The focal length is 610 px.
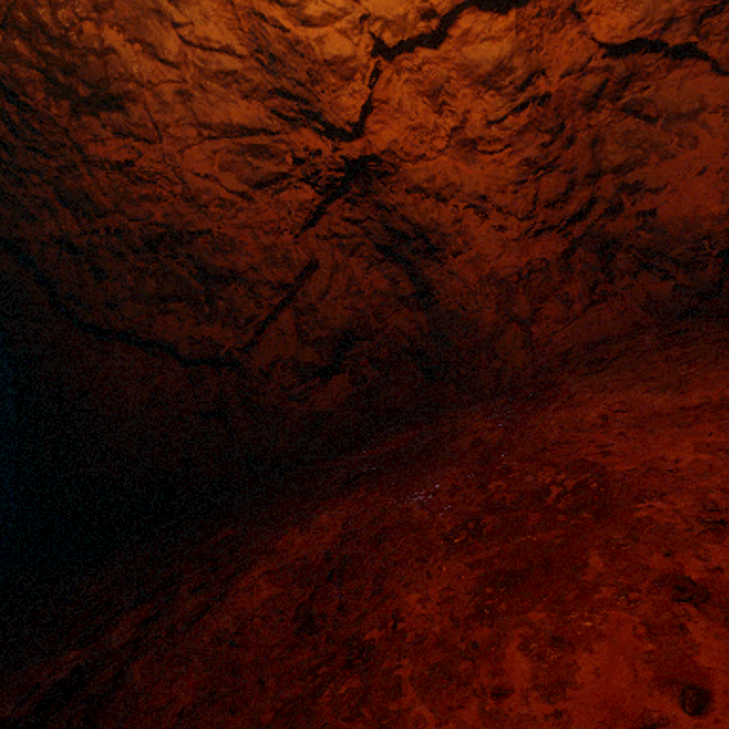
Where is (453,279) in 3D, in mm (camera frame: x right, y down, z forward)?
(593, -580, 4160)

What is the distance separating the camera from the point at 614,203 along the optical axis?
4043mm

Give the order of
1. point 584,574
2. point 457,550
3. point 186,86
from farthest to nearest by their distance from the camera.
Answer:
1. point 186,86
2. point 457,550
3. point 584,574

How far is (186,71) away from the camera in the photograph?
4042 mm

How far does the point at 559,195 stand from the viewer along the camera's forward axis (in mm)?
3952

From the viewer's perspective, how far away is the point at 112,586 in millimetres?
3316

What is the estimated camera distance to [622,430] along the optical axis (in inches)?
107

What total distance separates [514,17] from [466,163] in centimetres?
83

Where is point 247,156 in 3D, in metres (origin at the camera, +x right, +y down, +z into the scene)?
(-0.86, -1.51, 4.32)

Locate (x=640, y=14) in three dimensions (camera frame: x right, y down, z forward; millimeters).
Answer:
(1584, -2023, 3598)

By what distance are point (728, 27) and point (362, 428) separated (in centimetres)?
324

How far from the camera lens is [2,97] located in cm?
406

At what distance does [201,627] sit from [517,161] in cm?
315

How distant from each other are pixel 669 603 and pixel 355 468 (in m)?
2.05

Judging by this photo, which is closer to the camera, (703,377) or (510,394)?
(703,377)

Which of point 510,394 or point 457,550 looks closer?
point 457,550

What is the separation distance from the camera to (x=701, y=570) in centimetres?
186

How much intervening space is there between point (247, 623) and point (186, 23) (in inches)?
143

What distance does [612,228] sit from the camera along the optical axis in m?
4.08

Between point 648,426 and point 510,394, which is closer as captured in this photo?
point 648,426

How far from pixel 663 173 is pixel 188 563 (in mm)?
3605

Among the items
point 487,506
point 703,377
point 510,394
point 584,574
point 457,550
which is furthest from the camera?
point 510,394

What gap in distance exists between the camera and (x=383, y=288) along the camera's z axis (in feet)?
14.9
